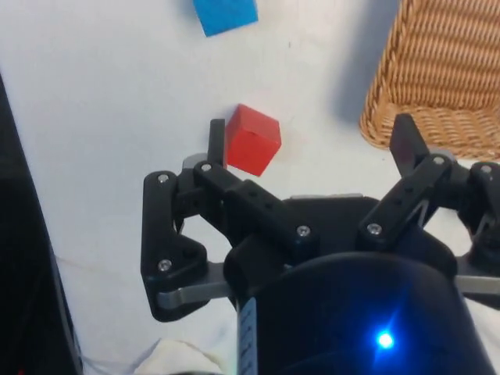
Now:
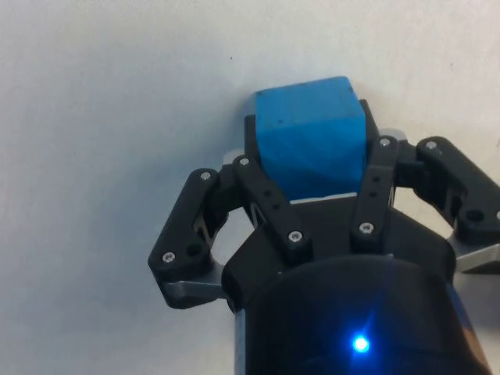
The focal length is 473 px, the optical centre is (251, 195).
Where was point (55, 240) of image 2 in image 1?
[81, 94]
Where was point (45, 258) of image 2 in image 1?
[77, 109]
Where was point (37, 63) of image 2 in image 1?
out of view
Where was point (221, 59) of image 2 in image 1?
out of view
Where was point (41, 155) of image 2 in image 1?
[64, 34]
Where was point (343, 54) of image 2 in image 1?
out of view
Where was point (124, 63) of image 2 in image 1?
out of view
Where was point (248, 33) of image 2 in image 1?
out of view
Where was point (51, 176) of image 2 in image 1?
[72, 48]
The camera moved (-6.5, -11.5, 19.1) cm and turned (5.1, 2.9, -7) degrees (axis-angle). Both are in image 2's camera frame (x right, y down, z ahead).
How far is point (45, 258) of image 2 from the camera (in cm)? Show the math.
Same point in image 1: (77, 109)
Lens distortion: small
With the camera's turn undone = (77, 109) rotated by (-5.1, -2.9, 7) degrees = (61, 129)
Disparity in y = 129 - 258 = -129 px
Pixels from centre = 129 - 195 = -66 px
Depth = (focal length * move down - pixels from centre * move ahead) / disparity = (473 * (-11.5) - (-66) * 19.1) / (-129) = (-5439.5 - (-1260.6)) / (-129) = -4178.9 / (-129) = 32.4 cm
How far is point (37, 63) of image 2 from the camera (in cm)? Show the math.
Same point in image 1: out of view, so can't triangulate
Estimated depth: about 25.1 cm
